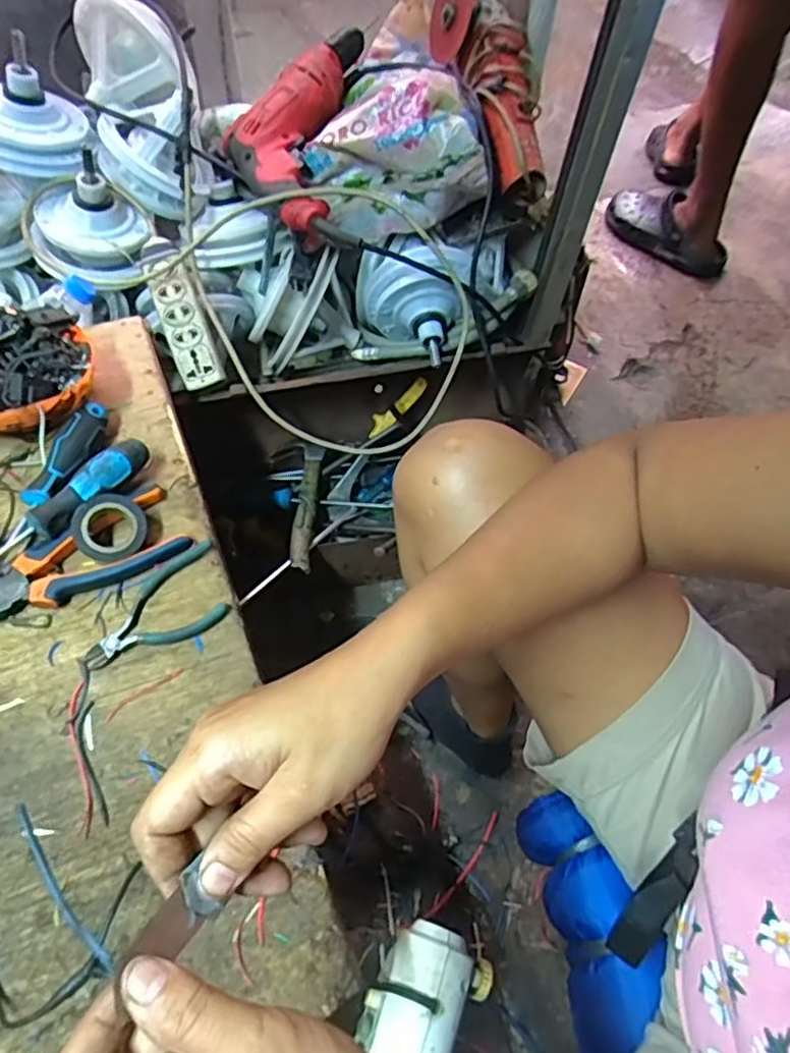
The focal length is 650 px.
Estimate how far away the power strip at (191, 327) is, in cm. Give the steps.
Opposite edges: (165, 273), (207, 387)
True size across the view ≈ 13.6 cm
Size in the image = √((207 - 165)² + (387 - 273)²) = 121 px
Depth = focal length · true size / size in the image = 650 · 13.6 / 121 = 73.1 cm
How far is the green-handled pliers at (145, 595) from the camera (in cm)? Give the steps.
Opposite edges: (211, 540), (87, 669)
True size across the view ≈ 14.5 cm
Size in the image = √((211 - 87)² + (669 - 540)²) = 179 px
Depth = focal length · true size / size in the image = 650 · 14.5 / 179 = 52.7 cm
